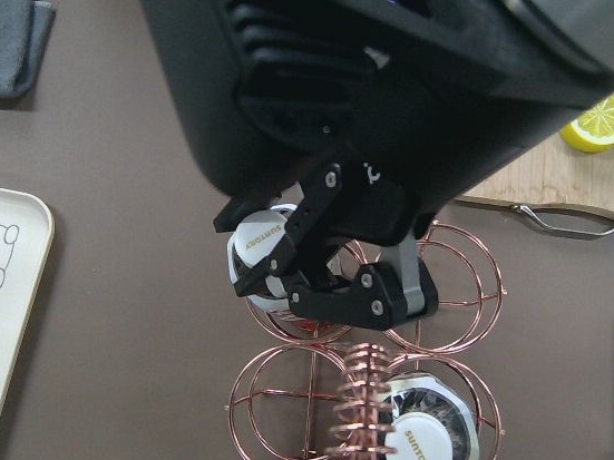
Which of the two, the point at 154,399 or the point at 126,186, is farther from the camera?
the point at 126,186

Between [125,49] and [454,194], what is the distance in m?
0.454

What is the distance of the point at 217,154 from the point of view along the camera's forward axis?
11.7 cm

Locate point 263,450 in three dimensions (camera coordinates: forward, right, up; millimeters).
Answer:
(438, -37, -187)

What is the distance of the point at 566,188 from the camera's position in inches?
18.91

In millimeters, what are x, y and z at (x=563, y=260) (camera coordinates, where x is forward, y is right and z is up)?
(476, 238, -28)

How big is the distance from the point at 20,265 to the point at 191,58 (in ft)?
1.438

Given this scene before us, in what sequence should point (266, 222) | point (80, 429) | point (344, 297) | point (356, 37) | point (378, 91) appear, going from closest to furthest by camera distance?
point (356, 37), point (378, 91), point (344, 297), point (266, 222), point (80, 429)

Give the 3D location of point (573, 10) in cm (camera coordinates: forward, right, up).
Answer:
(10.7, 5.5, 4.6)

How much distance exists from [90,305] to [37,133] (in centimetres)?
17.6

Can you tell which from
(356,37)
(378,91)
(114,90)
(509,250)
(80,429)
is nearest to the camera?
(356,37)

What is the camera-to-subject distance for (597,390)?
1.480 ft

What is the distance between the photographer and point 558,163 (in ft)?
1.594

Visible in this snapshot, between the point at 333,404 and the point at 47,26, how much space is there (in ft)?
1.504

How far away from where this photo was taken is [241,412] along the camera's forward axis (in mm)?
446

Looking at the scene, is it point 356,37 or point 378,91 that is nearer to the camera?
point 356,37

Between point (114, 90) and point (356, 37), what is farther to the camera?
point (114, 90)

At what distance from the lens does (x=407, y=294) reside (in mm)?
212

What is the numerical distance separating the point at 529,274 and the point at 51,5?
537 mm

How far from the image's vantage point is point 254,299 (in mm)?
334

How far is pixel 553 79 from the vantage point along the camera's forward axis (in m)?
0.116

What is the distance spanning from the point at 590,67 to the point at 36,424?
0.486 metres

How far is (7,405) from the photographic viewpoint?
44.8cm
